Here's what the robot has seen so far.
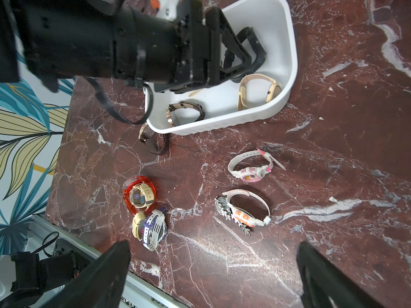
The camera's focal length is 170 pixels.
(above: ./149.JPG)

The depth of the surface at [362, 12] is 23 cm.
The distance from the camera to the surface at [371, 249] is 19 cm.
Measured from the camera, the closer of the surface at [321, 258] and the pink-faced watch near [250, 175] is the surface at [321, 258].
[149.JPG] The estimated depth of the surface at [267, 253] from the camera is 24 cm.
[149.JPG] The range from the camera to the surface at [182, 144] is 34 cm.
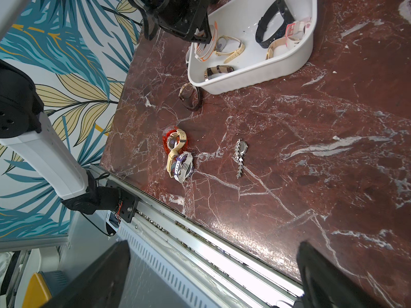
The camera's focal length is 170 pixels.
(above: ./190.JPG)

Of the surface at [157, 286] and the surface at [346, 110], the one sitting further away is the surface at [157, 286].
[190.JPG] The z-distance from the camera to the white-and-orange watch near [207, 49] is 39 cm.
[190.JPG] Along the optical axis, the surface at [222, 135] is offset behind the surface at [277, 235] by 10 cm.
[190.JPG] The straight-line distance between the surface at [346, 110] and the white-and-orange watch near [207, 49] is 29 cm.
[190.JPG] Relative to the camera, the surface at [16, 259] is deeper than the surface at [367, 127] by 80 cm.
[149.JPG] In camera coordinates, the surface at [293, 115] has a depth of 25 cm.
